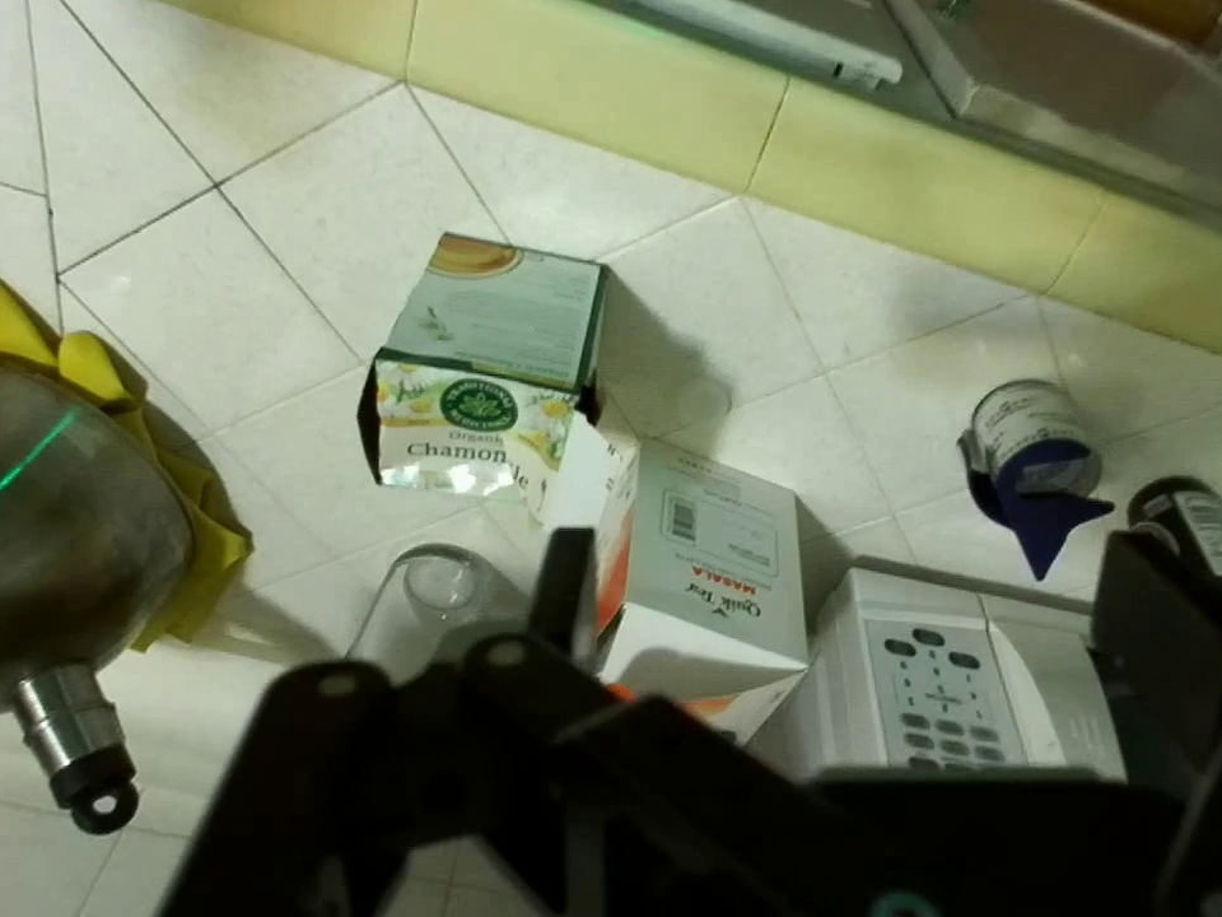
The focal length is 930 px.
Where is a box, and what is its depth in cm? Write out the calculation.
Location: (476, 392)
Endpoints: (378, 352), (591, 394)
Size in the image = √((591 − 378)² + (394 − 352)²) = 217 px
Physical size ≈ 8.3 cm
Distance from the camera = focal length × physical size / size in the image = 930 × 8.3 / 217 = 35.6 cm
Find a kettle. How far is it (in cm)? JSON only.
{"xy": [18, 530], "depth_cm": 44.4}
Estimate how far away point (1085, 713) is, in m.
0.485
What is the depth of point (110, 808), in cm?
48.9
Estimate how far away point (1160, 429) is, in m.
0.501
